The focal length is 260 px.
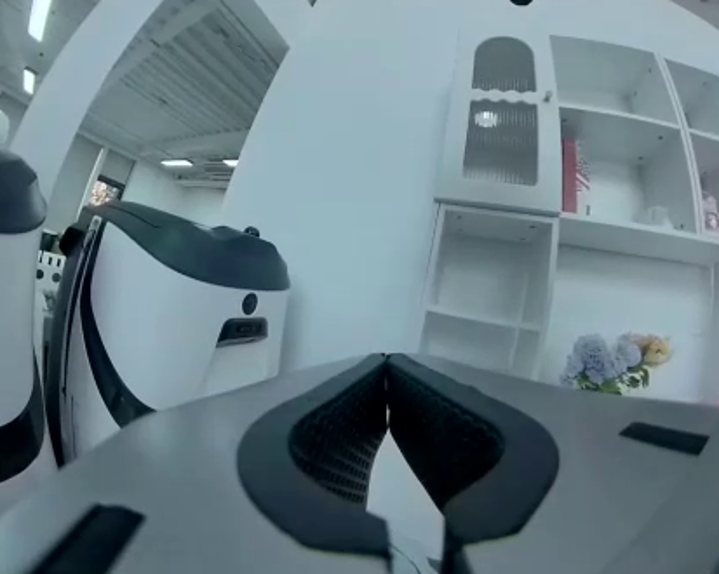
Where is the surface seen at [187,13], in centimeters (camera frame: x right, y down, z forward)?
(-124.4, -174.0, 99.9)

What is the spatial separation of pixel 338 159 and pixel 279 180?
0.316 meters

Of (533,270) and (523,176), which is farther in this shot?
(533,270)

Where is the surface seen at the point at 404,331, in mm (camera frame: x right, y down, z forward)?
(144, 146, 854)

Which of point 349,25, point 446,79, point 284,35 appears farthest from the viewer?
point 284,35

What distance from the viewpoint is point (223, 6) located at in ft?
2.990

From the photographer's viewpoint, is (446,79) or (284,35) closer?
(446,79)

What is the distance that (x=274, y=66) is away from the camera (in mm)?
1433

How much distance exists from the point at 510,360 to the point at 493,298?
0.634 ft

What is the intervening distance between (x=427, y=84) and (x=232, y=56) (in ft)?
6.199

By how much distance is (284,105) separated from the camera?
1.179m

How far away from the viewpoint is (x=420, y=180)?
2.814 ft

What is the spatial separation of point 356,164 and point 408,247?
412 millimetres

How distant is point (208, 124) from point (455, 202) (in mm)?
3795

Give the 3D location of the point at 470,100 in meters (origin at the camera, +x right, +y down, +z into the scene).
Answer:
(0.301, -0.496, 0.553)

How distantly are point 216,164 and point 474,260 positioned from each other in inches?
179.93

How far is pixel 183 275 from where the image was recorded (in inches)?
18.76

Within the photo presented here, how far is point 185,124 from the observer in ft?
9.600

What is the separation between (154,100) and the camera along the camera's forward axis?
7.661 feet

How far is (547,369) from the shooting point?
26.75 inches

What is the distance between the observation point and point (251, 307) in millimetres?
641

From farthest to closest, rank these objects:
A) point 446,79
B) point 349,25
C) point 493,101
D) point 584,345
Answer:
point 349,25 → point 446,79 → point 493,101 → point 584,345

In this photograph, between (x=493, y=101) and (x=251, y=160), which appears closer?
(x=493, y=101)
